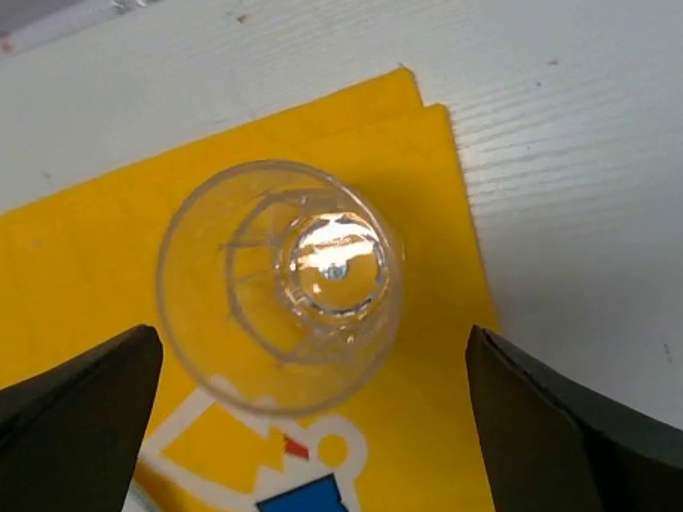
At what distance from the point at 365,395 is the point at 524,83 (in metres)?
0.157

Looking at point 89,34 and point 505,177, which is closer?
point 505,177

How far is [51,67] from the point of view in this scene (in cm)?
30.6

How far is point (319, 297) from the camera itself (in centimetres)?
27.1

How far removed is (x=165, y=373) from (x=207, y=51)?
16.3cm

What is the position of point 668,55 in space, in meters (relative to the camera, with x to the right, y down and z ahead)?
(0.132, -0.081, 0.236)

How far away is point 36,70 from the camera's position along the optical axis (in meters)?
0.309

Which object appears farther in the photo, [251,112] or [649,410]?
[251,112]

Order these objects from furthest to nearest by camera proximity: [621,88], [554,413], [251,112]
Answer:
[251,112]
[621,88]
[554,413]

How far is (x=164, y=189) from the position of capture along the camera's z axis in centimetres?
29.3

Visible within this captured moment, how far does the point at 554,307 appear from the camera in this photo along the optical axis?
0.253m

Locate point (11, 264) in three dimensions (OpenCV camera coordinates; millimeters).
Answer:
(-182, 5, 317)

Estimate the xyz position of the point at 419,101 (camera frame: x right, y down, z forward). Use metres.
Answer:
(0.035, -0.068, 0.260)

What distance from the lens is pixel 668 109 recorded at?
0.779ft

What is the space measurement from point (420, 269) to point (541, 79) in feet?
0.314

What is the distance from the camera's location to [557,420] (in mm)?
91

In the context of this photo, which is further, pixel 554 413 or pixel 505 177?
pixel 505 177

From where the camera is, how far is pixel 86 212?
30.4cm

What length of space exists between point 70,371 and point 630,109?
0.758 ft

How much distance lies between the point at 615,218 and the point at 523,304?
0.052m

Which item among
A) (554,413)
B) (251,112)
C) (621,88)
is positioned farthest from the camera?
(251,112)

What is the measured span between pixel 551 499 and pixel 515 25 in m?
0.212

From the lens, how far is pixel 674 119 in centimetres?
23.7
